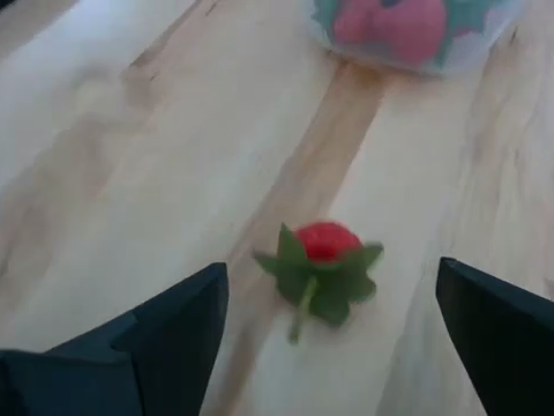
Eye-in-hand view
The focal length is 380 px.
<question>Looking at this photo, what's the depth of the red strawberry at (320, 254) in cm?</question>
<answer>about 12.6 cm</answer>
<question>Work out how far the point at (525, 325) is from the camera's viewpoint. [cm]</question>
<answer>about 6.7 cm</answer>
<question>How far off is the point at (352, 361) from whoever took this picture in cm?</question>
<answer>about 13.0 cm</answer>
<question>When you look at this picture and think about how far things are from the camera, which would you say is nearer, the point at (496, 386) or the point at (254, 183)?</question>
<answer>the point at (496, 386)</answer>
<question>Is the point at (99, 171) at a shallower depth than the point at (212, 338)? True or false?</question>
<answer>false</answer>
